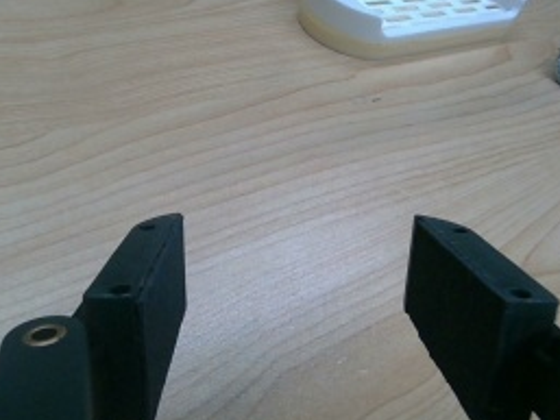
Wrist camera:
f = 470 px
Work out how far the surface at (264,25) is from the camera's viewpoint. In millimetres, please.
The distance between the lens and the surface at (264,25) is 268 mm.
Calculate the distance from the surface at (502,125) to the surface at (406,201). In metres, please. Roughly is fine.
The surface at (502,125) and the surface at (406,201) sit about 0.10 m from each other.
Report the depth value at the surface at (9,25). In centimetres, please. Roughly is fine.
From the lens, the surface at (9,25) is about 21 cm away.
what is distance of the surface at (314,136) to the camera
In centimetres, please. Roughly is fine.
From the viewpoint of this photo, the surface at (314,136) is 21 cm away.
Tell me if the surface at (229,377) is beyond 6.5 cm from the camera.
Yep
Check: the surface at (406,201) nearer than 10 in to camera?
Yep
